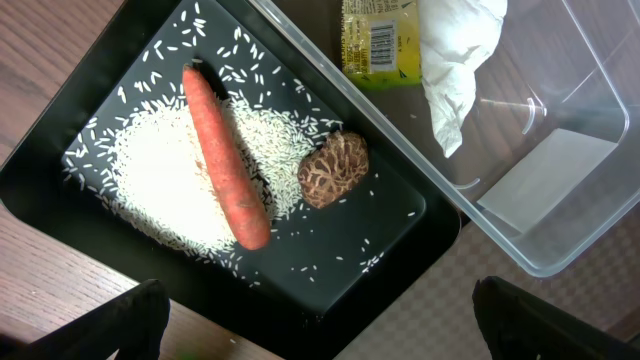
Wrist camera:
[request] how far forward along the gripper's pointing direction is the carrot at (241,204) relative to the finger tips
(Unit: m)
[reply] Around 0.127 m
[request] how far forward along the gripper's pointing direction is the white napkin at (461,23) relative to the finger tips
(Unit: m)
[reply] Around 0.172 m
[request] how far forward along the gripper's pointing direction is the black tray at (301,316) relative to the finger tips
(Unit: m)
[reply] Around 0.150 m
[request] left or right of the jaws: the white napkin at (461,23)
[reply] Right
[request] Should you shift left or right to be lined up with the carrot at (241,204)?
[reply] Left
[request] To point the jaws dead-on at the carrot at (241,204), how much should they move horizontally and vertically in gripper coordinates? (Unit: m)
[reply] Left 0.056 m, down 0.044 m
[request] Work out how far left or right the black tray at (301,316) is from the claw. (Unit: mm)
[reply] Left 19 mm
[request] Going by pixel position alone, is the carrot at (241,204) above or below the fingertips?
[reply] Above
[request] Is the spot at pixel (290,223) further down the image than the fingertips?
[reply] No
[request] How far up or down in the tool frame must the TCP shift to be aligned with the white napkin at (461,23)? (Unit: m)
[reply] Up 0.072 m
